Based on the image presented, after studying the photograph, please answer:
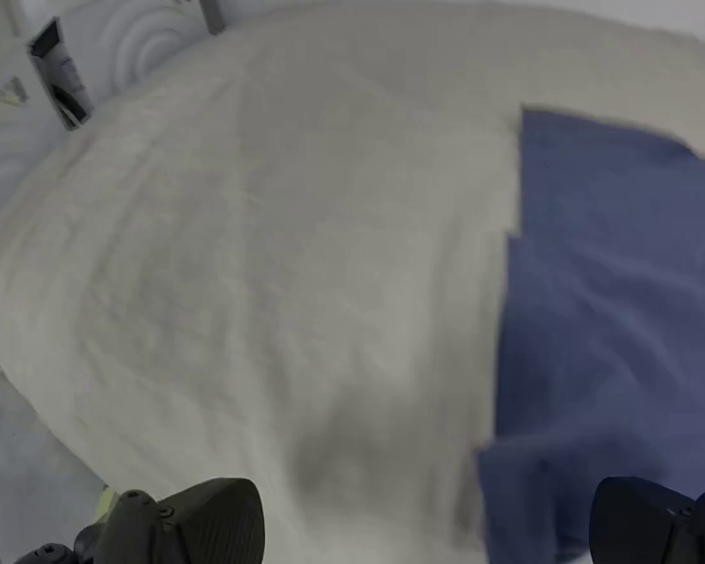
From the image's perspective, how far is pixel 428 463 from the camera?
5.47 inches

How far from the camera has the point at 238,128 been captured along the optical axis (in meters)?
0.366

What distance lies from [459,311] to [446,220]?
0.066 m

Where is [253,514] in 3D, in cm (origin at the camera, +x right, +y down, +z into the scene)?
(-3.1, 6.4, 8.6)

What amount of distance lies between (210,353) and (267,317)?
0.040 meters

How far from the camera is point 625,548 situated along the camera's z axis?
5.2cm

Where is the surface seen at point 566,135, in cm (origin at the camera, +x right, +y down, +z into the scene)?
(17.1, -12.8, 24.7)

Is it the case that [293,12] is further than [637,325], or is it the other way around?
[293,12]

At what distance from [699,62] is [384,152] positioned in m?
0.680

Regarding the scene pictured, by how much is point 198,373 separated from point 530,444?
0.178 meters

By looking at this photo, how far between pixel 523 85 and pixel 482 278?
0.263 metres

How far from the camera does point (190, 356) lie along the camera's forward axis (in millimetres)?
202

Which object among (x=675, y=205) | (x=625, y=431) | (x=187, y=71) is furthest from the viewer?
(x=187, y=71)

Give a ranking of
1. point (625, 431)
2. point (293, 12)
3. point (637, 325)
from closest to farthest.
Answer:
point (625, 431) → point (637, 325) → point (293, 12)

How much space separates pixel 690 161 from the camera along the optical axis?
20.7 cm

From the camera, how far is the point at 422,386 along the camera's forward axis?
0.521ft

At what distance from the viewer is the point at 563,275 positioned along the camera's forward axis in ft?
0.568

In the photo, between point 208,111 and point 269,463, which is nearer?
point 269,463

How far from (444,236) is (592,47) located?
477mm

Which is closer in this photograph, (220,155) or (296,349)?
(296,349)

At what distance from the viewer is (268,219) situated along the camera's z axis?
0.254 meters

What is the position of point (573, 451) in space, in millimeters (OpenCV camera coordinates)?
(92, 73, 121)

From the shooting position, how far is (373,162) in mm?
268
